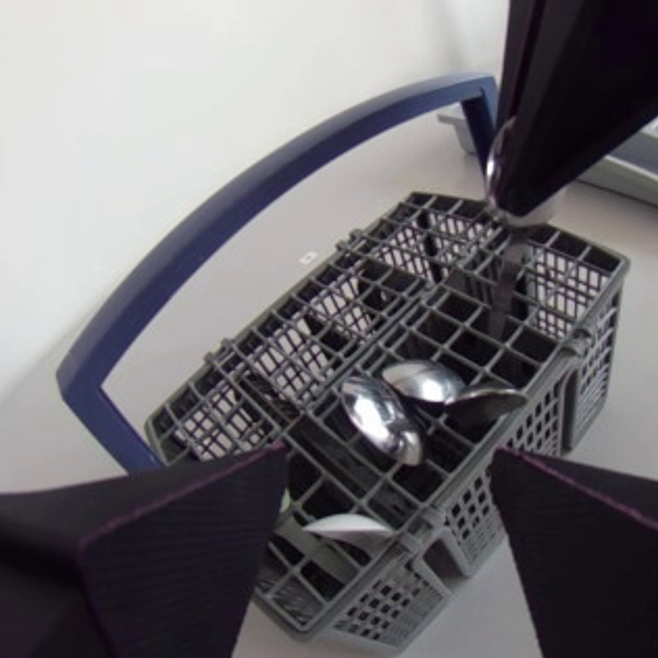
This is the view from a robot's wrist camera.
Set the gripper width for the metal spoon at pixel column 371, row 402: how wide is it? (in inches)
0.7 in
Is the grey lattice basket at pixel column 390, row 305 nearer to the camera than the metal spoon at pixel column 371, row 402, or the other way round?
the metal spoon
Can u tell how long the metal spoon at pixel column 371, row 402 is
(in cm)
3.7 cm
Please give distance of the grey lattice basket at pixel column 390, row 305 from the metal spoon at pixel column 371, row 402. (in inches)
3.4 in
